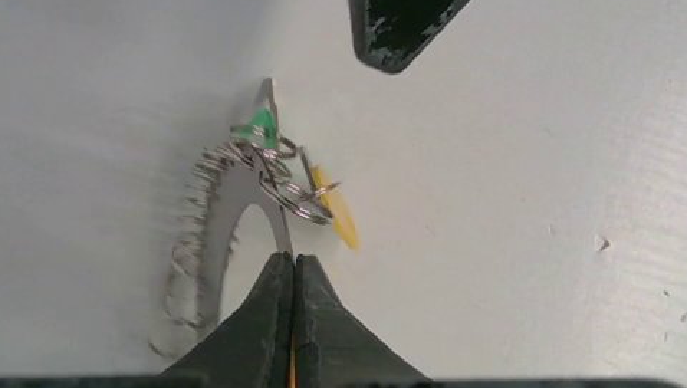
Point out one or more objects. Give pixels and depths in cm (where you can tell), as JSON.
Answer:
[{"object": "green key", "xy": [263, 122], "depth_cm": 24.4}, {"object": "keyring", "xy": [223, 209]}]

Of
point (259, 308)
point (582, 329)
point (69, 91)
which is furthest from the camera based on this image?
point (69, 91)

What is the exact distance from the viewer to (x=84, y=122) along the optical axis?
252mm

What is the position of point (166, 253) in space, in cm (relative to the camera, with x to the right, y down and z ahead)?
(-7.2, 2.4, 24.6)

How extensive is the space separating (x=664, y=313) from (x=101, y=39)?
0.802ft

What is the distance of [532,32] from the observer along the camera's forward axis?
0.241 meters

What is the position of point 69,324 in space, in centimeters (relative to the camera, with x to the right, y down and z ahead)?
(-11.3, 5.4, 24.7)

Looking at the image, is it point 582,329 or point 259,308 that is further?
point 582,329

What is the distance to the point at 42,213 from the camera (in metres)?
0.251

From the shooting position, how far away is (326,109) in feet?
0.803

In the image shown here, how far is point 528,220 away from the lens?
0.237 m

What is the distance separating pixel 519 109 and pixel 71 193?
0.183 metres

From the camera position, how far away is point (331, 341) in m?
0.092

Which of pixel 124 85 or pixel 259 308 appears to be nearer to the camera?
pixel 259 308

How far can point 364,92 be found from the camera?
0.244m

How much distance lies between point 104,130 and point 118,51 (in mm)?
34

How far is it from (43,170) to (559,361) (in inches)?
8.60

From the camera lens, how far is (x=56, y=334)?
24.7cm
